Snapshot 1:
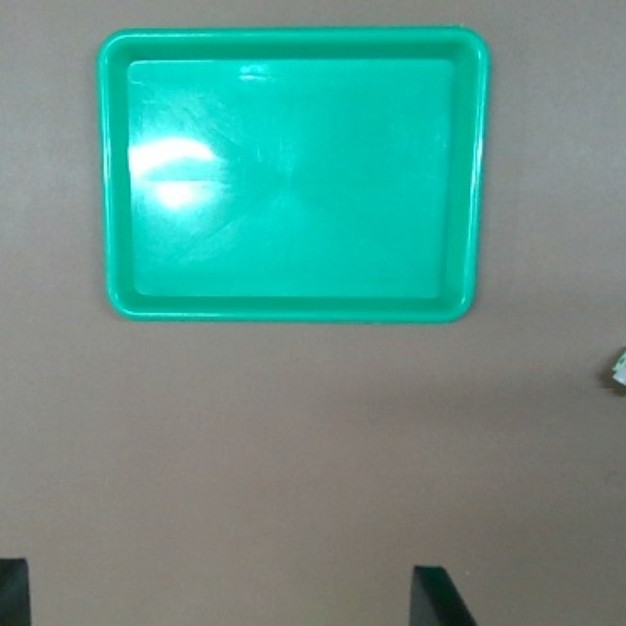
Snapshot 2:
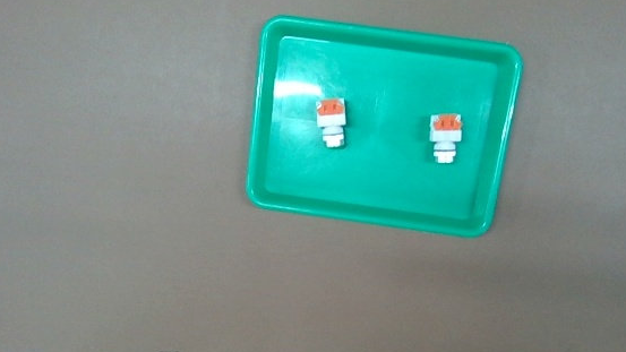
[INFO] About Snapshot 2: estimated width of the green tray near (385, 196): 33.7 centimeters.
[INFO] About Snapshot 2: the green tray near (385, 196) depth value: 61.9 centimeters.
